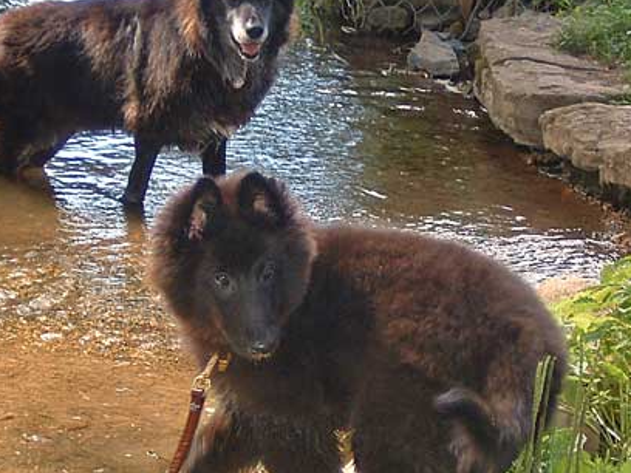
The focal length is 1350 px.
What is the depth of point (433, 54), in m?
3.879
